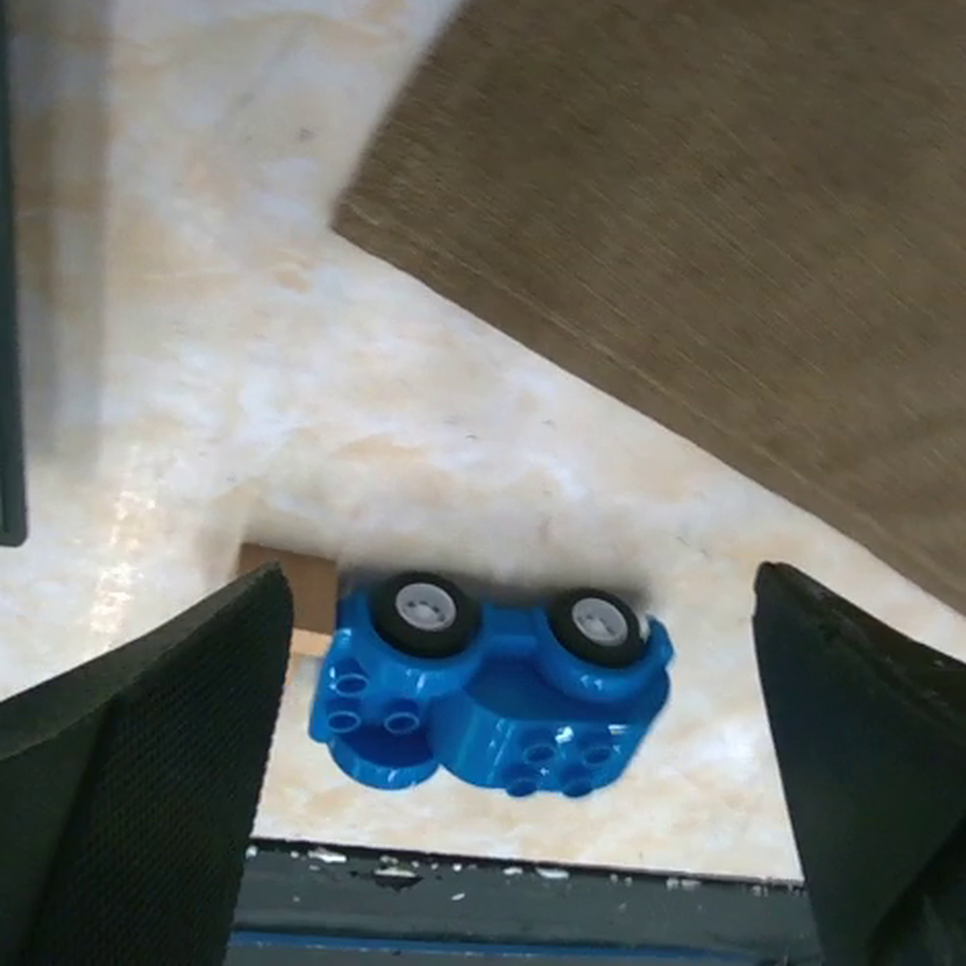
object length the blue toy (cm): 9.0
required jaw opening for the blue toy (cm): 4.9
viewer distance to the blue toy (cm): 23.0
